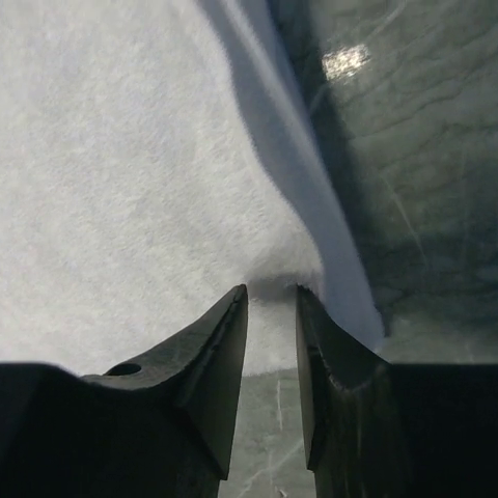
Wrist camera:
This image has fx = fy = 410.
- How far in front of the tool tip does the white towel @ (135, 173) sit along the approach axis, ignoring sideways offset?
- 4.4 cm.
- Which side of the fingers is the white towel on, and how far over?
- Left by 5.5 cm.
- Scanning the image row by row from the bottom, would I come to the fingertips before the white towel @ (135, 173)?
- Yes.
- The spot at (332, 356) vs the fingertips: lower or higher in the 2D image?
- Lower.
